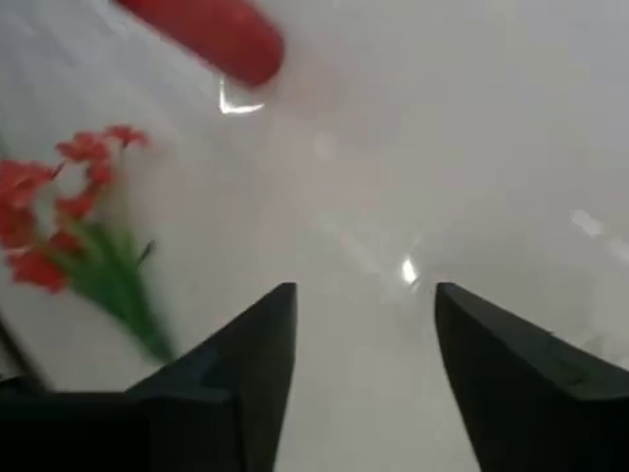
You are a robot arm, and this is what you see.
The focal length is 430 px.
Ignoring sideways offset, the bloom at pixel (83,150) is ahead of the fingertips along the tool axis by 30 centimetres.
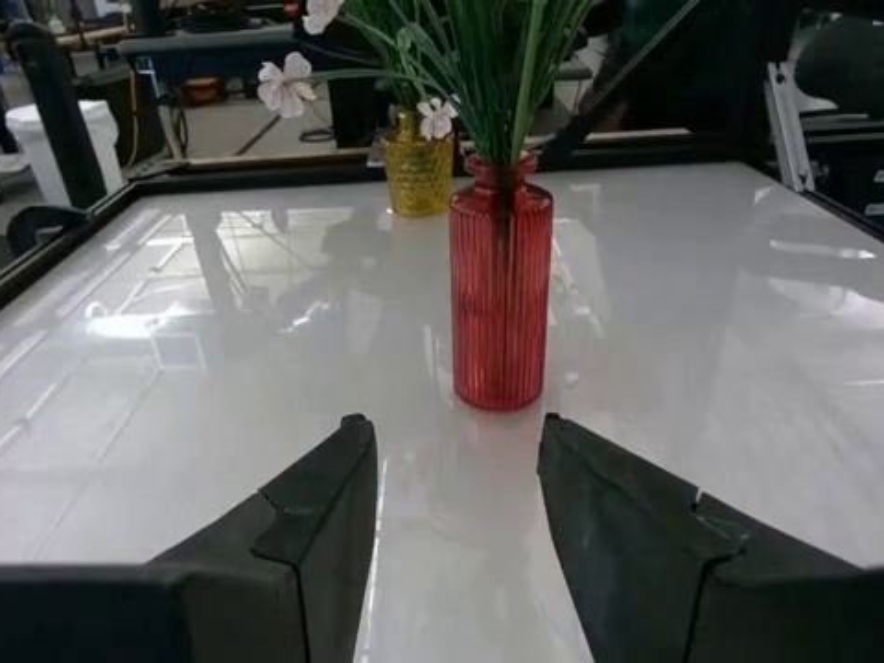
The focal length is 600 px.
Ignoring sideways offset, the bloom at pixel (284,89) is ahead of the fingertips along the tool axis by 27 centimetres.
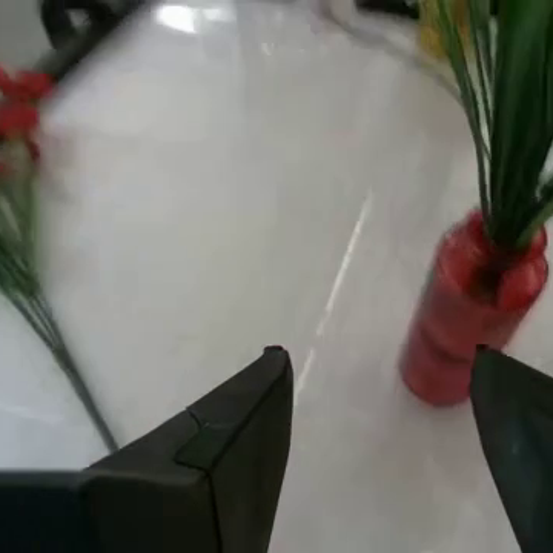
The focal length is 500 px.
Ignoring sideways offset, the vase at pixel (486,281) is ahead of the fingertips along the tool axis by 10 centimetres.
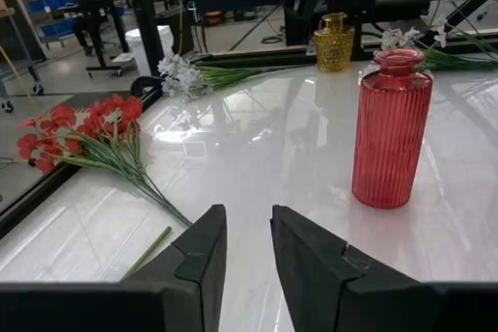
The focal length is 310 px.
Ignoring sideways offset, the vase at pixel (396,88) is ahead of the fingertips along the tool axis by 14 centimetres.
